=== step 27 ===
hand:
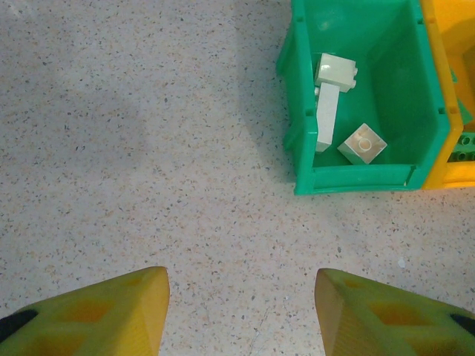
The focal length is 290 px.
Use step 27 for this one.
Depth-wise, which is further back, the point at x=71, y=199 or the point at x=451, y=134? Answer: The point at x=71, y=199, it's more distant.
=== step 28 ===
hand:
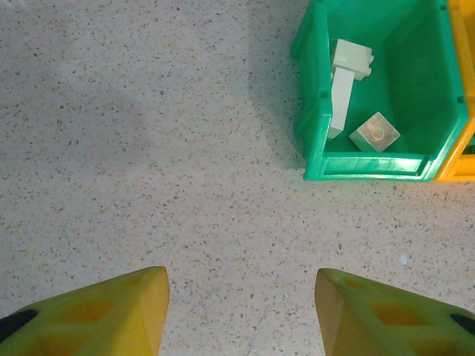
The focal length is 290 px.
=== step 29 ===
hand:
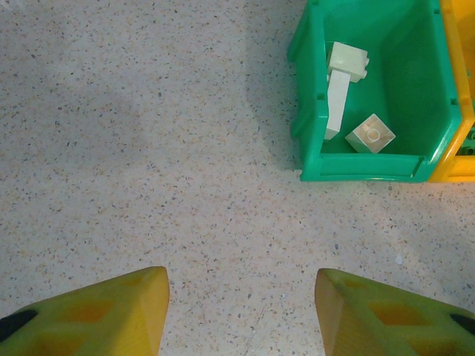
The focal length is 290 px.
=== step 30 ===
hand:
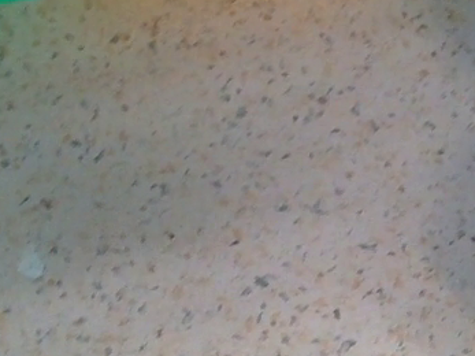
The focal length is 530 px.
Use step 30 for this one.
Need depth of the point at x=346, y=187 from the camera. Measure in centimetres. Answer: I'd estimate 18.8 cm.
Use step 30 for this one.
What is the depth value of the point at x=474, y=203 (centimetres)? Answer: Looks like 19.2 cm.
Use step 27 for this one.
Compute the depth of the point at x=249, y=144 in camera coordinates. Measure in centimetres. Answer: Somewhere near 30.1 cm.
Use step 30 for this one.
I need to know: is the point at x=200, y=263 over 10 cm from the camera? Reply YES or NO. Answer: YES.
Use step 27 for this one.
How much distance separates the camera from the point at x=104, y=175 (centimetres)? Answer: Somewhere near 28.2 cm.
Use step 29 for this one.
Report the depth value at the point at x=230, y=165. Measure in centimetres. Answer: Estimated at 28.7 cm.
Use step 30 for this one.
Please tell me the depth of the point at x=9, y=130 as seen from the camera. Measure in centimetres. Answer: Roughly 17.9 cm from the viewpoint.
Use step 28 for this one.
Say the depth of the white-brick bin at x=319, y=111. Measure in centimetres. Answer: Estimated at 22.6 cm.
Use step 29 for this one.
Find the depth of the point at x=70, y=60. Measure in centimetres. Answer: The depth is 29.9 cm.
